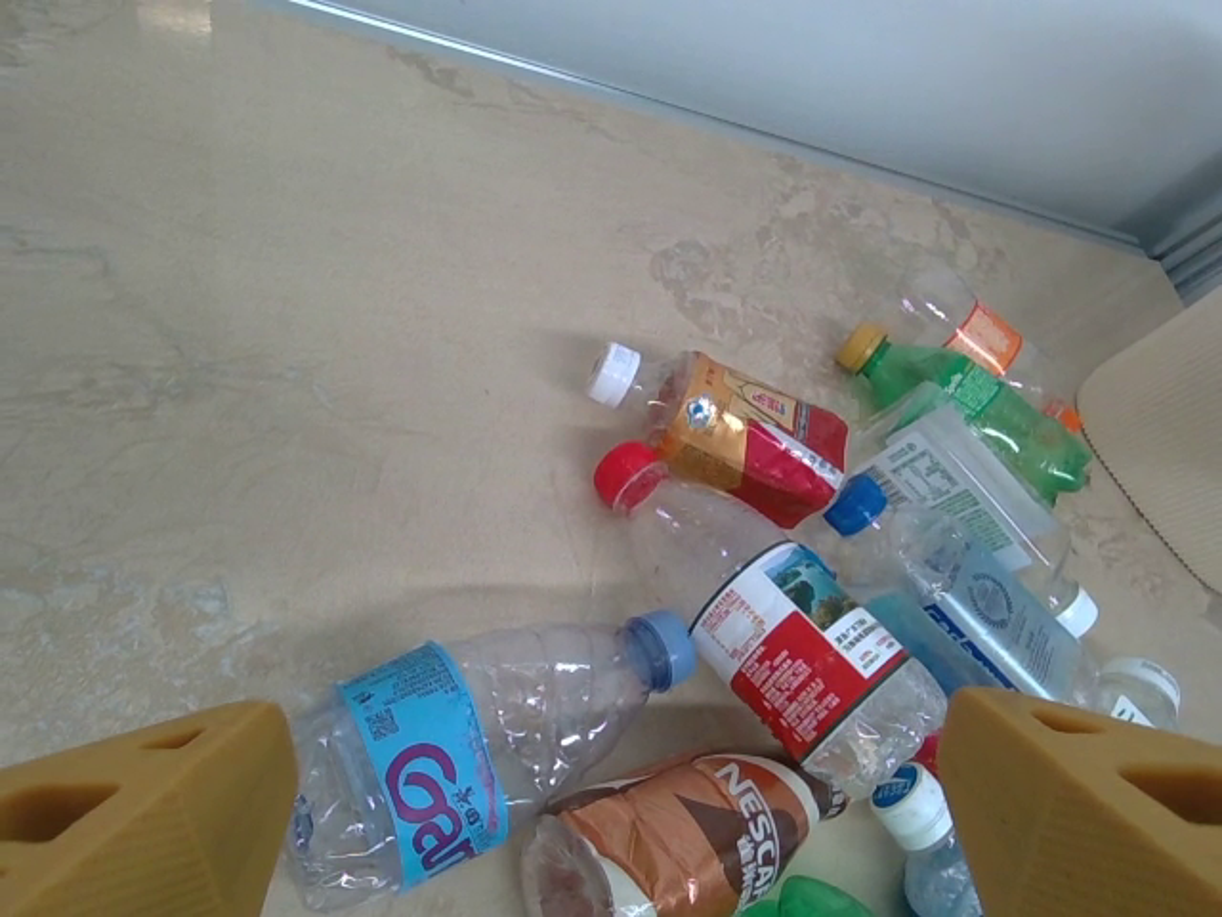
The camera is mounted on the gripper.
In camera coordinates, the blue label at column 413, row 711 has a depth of twenty-four centimetres.
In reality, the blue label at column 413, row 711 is four centimetres wide.
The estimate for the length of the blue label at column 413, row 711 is seven centimetres.
